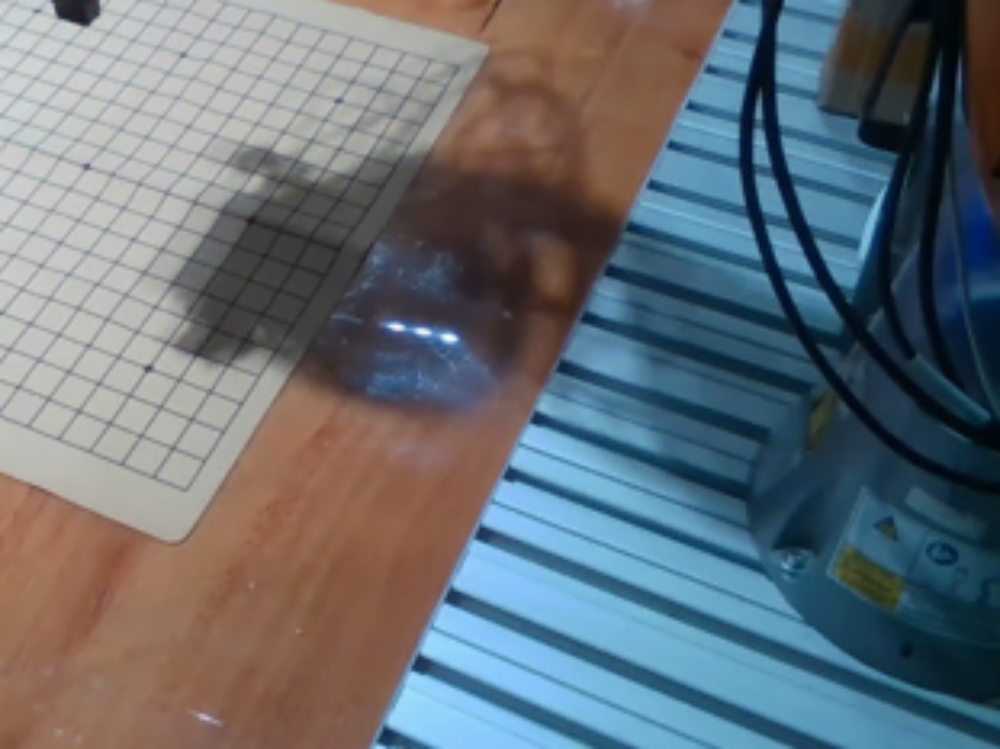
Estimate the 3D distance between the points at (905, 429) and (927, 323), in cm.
5.1
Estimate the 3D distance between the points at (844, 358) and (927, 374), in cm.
5.5
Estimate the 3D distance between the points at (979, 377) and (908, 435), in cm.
4.4
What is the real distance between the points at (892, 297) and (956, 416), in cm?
6.5
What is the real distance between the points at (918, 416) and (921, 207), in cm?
10.1
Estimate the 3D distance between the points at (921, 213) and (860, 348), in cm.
7.0
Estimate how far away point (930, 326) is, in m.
0.68
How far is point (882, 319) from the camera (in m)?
0.70
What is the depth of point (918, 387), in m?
0.68
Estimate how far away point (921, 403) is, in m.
0.68
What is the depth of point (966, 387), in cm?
66.7
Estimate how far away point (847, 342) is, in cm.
72.7
